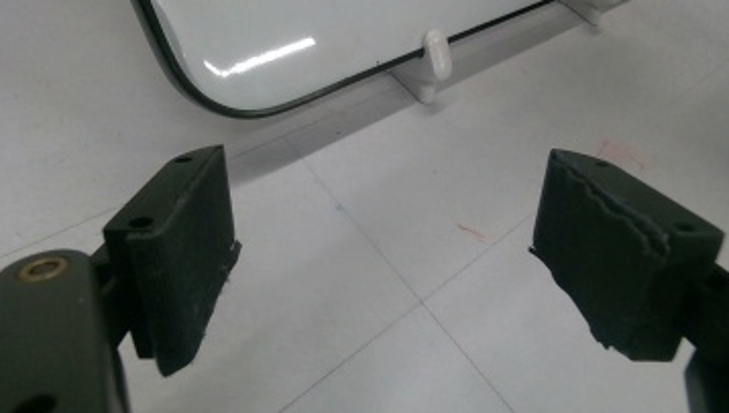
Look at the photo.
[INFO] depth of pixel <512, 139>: 0.228 m.
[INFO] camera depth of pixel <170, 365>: 0.079 m.
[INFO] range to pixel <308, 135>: 0.198 m.
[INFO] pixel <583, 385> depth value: 0.163 m.
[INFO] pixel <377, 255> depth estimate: 0.174 m.
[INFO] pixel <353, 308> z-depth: 0.159 m.
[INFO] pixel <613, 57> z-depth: 0.294 m.
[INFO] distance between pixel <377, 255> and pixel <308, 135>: 0.064 m.
